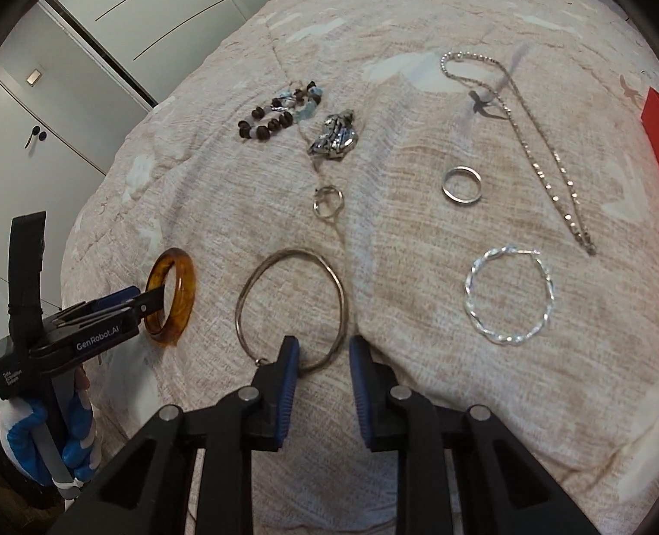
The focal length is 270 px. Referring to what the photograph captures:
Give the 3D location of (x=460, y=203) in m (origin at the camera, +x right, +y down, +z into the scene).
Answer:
(0.058, -0.029, 0.105)

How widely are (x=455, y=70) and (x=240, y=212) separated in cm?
18.6

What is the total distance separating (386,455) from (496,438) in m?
0.049

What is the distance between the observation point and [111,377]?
16.0 cm

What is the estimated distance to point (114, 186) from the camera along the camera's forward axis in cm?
32.1

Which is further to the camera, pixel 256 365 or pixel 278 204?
pixel 278 204

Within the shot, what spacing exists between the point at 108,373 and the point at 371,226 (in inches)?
9.98

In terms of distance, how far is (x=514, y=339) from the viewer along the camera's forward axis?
0.078m

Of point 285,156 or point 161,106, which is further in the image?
point 161,106

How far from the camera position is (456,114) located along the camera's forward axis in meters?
0.120

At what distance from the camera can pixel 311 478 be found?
0.090 metres

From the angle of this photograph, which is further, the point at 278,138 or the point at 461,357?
the point at 278,138

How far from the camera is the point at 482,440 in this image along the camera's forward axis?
0.052 meters

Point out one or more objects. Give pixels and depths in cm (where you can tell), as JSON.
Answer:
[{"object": "silver pendant", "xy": [335, 137], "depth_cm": 14.9}, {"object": "twisted silver bracelet", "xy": [508, 296]}, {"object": "dark beaded bracelet", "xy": [281, 113]}, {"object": "thin silver bangle", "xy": [242, 296]}, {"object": "amber bangle", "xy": [186, 286]}, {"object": "chain necklace", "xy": [540, 156]}]

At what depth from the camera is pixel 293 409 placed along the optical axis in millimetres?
109

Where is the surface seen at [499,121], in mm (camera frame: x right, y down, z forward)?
(95, -82, 109)

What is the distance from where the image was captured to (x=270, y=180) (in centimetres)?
15.8

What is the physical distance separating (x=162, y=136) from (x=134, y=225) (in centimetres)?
14.1
